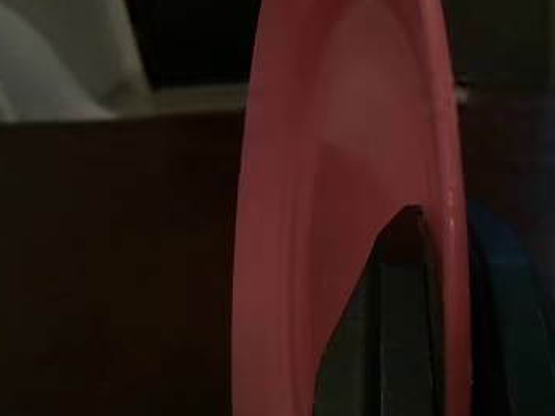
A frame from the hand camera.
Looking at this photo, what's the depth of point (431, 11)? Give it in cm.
8 cm
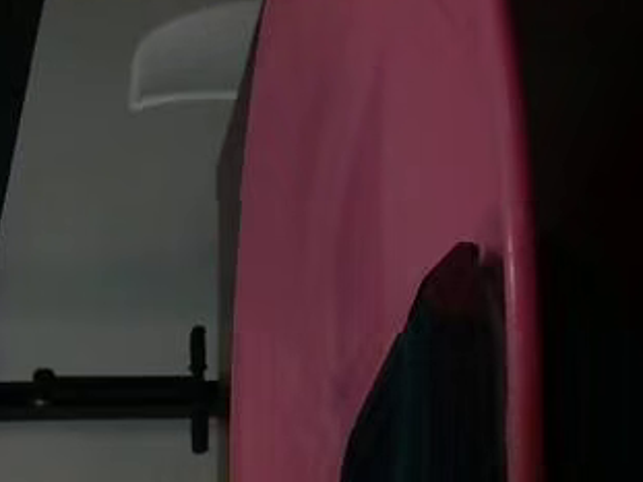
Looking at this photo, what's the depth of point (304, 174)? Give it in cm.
22 cm
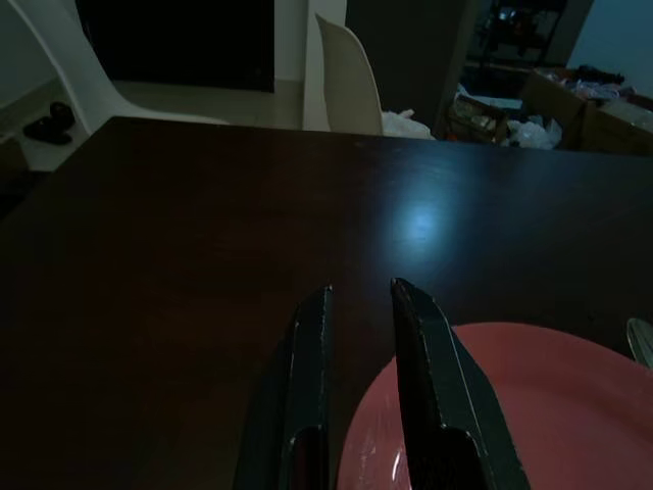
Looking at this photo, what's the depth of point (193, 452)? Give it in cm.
20 cm
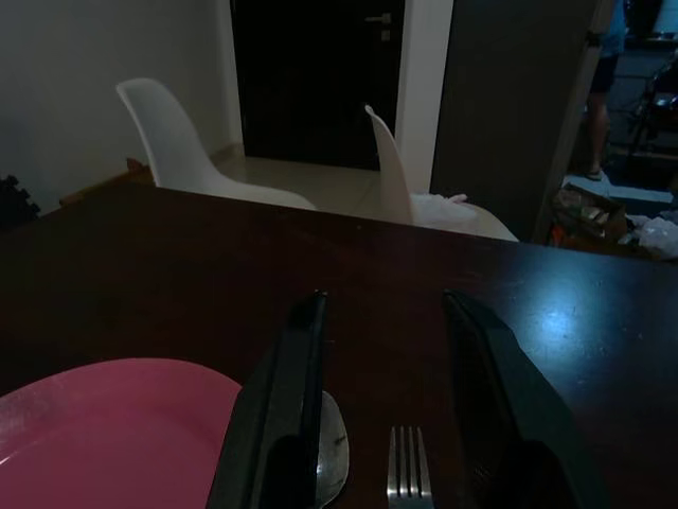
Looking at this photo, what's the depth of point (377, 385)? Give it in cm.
31 cm
